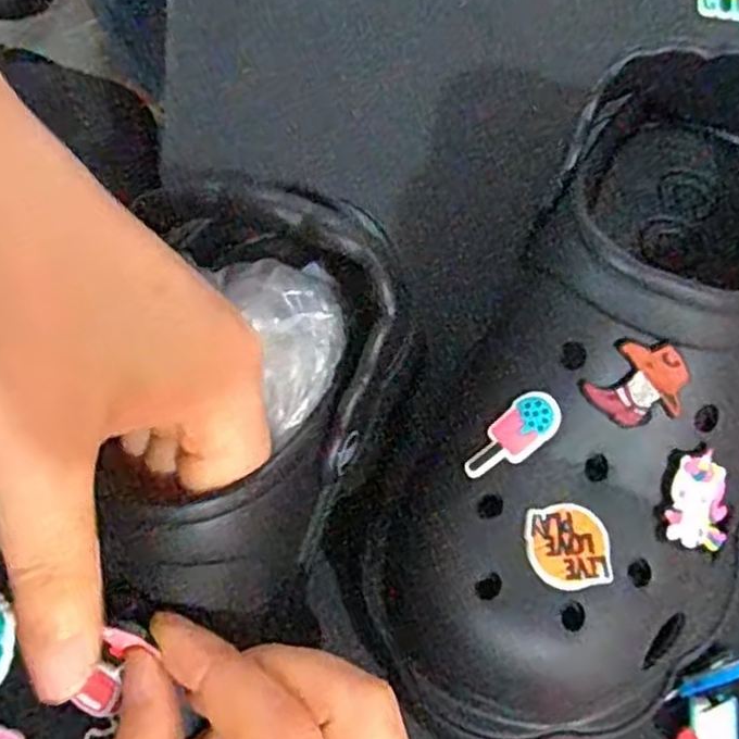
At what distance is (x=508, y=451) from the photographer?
21.9 cm

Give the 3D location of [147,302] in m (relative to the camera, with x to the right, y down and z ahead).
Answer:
(-0.049, -0.015, 0.165)

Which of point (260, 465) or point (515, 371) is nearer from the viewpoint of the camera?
point (260, 465)

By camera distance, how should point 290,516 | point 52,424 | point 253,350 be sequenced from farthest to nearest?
point 290,516 → point 253,350 → point 52,424

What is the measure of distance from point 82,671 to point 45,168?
4.23 inches

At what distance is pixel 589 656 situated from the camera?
21.5 centimetres

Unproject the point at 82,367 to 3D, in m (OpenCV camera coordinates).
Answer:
(-0.060, 0.000, 0.158)

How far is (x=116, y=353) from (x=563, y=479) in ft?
0.426

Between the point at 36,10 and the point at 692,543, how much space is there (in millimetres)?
1086

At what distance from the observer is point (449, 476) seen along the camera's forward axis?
22.1 centimetres

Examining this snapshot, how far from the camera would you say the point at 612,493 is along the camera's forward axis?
0.219 meters

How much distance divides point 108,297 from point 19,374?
0.94 inches

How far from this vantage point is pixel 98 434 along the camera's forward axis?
0.163m

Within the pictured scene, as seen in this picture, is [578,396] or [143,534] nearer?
[143,534]

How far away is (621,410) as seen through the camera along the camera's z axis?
216 millimetres

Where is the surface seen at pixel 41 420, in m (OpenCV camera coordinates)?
(-0.067, 0.010, 0.154)

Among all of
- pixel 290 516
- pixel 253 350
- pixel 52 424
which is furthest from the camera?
pixel 290 516

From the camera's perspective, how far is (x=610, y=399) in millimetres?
216

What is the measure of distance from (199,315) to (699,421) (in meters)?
0.145

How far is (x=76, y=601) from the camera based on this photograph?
0.162m

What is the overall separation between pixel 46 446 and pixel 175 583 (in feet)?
0.181

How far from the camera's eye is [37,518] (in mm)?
157

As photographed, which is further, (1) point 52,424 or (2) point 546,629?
(2) point 546,629
